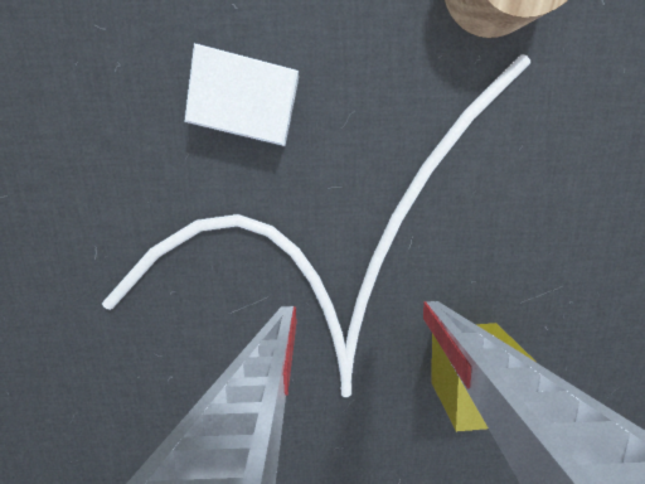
[request] Estimate the distance between the camera and pixel (74, 47). I need it in mm. Leave out the unit.
[reply] 148
[request] What depth does the camera see pixel (435, 455) at? I need it in mm. Leave out the unit.
[reply] 217
[request] Pixel (360, 114) is how far from the block at (241, 95)? I need it in mm. Leave out the unit.
[reply] 54
